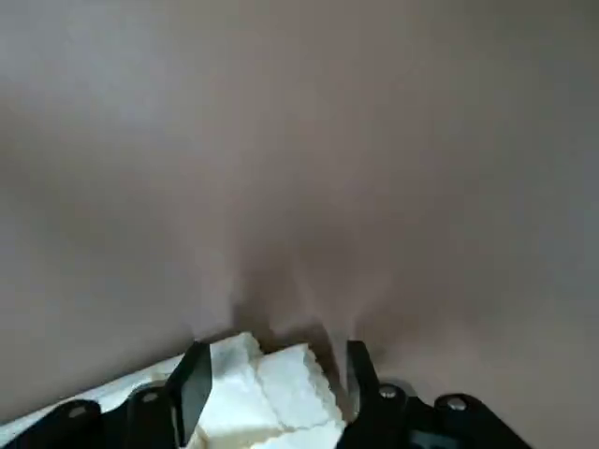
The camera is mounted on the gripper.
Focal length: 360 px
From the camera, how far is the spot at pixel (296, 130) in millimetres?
160 millimeters
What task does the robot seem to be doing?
It seems to be handling or picking up a soft white cloth or napkin.
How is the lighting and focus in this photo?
The lighting is dim and uneven with soft shadows, and the image is somewhat blurry.
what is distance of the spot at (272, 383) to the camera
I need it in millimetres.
154 millimeters
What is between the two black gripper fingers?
white material with scalloped edges
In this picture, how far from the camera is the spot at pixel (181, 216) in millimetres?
173 millimeters
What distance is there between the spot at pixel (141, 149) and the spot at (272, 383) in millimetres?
126 millimeters
